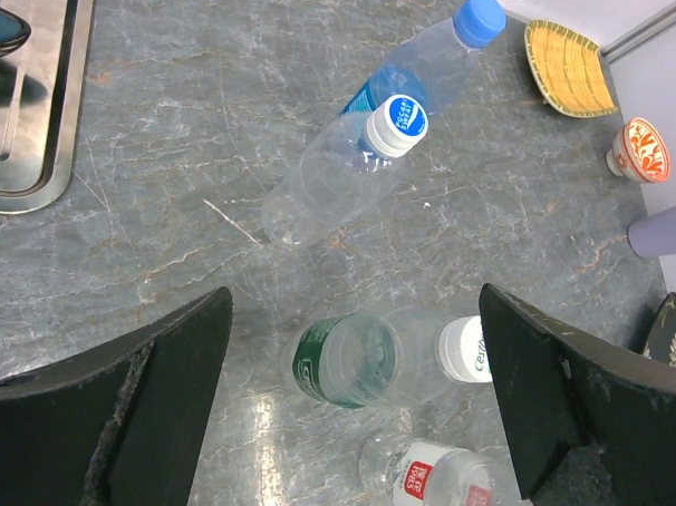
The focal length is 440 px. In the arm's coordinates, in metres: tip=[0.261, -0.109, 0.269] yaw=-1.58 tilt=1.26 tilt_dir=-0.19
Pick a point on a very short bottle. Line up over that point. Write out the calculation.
Very short bottle: at (347, 171)
Where the gripper would land: (211, 351)
Offset right in the image ≈ 0.043 m
Offset up in the image ≈ 0.102 m
Image right, in the arm's axes = (cos(yaw), sin(yaw)) = (cos(-1.58), sin(-1.58)) = (-0.009, -1.000)
Image up, in the arm's axes = (-sin(yaw), cos(yaw)) = (1.000, -0.009)
Move = offset right × image right + offset up × image up = 0.043 × (-0.009, -1.000) + 0.102 × (1.000, -0.009) = (0.102, -0.044) m
Goal = tip + move = (0.261, -0.109) + (0.102, -0.044) = (0.363, -0.153) m
Length of the move = √(0.102² + (-0.044)²) = 0.111 m
Lined up before moving (within 0.02 m)? 0.111 ≥ 0.02, so no
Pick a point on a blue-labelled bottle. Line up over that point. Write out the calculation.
Blue-labelled bottle: at (428, 68)
Where the gripper would land: (211, 351)
Offset right in the image ≈ 0.106 m
Offset up in the image ≈ 0.200 m
Image right, in the arm's axes = (cos(yaw), sin(yaw)) = (cos(-1.58), sin(-1.58)) = (-0.009, -1.000)
Image up, in the arm's axes = (-sin(yaw), cos(yaw)) = (1.000, -0.009)
Move = offset right × image right + offset up × image up = 0.106 × (-0.009, -1.000) + 0.200 × (1.000, -0.009) = (0.199, -0.108) m
Goal = tip + move = (0.261, -0.109) + (0.199, -0.108) = (0.460, -0.217) m
Length of the move = √(0.199² + (-0.108)²) = 0.226 m
Lined up before moving (within 0.02 m)? 0.226 ≥ 0.02, so no
